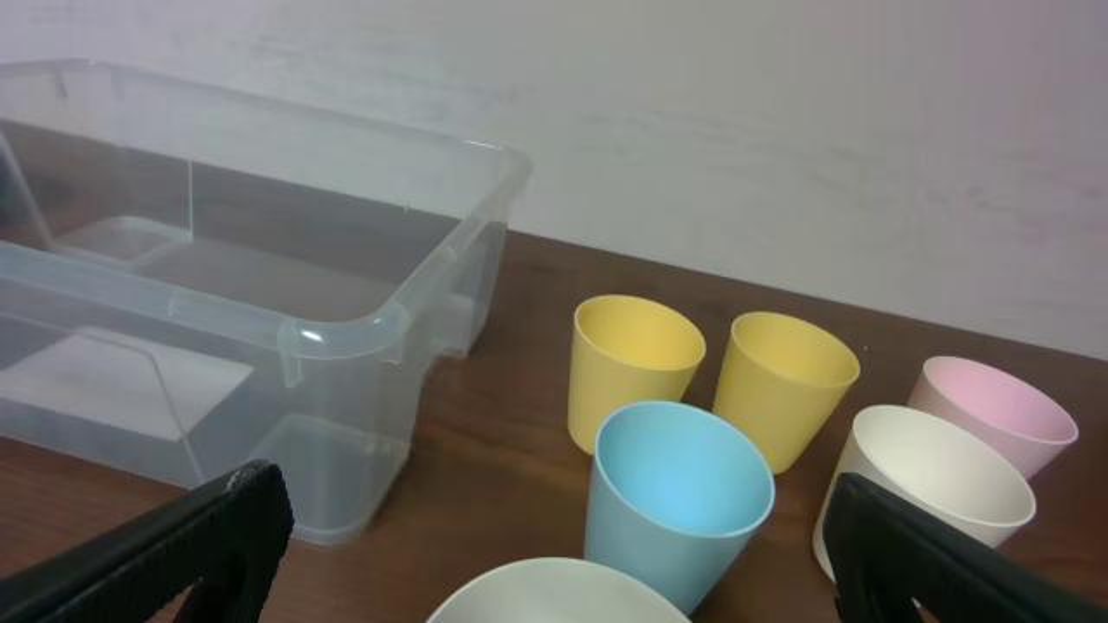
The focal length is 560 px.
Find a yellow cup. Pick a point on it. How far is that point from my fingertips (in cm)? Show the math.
Where the fingertips would meet: at (547, 515), depth ≈ 9.5 cm
Yellow cup: at (641, 346), depth ≈ 35.6 cm
Ahead = object depth - fingertip depth = 35.6 - 9.5 = 26.1 cm
Right of the fingertips ≈ 5.9 cm
Down from the fingertips ≈ -1.1 cm
Straight-line distance = sqrt(ahead^2 + right^2 + down^2) = sqrt(26.1^2 + 5.9^2 + (-1.1)^2) = 26.8 cm
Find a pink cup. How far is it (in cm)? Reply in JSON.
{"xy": [991, 388], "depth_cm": 34.6}
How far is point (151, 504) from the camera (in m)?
0.268
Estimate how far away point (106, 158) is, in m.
0.451
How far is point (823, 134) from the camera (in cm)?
52.6
